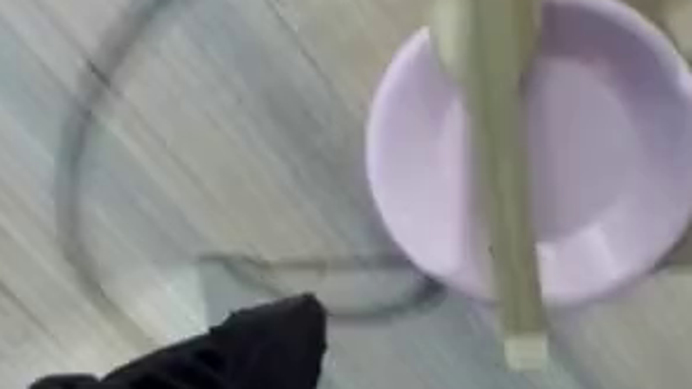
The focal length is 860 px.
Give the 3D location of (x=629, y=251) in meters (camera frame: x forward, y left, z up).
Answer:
(0.200, -0.068, -0.014)

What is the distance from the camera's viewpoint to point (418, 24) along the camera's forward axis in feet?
0.65

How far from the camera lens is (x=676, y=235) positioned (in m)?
0.20

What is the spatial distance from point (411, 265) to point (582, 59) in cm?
6.9

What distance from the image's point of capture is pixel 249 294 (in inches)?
9.14

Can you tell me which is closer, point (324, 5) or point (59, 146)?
point (324, 5)

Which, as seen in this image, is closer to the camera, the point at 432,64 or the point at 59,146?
the point at 432,64

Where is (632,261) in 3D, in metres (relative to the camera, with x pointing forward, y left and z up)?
(0.200, -0.069, -0.016)

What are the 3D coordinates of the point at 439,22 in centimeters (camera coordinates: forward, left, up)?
(18.3, -2.0, 3.6)

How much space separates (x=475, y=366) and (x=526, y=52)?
9.1cm

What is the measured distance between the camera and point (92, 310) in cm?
24.2

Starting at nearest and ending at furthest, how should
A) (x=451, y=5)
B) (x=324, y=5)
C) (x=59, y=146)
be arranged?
(x=451, y=5) < (x=324, y=5) < (x=59, y=146)

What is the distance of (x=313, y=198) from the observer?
21.9cm

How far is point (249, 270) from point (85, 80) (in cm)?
5.9

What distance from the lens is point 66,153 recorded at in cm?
22.6

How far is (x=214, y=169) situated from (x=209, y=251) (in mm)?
23

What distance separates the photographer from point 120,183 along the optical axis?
226mm

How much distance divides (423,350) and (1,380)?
0.12 metres

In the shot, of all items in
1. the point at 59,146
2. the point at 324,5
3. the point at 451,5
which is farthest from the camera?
the point at 59,146

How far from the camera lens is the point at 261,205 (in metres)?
0.22

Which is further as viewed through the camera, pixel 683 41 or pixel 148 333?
pixel 148 333

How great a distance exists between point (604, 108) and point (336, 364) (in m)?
0.10

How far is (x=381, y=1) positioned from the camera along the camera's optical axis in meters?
0.20
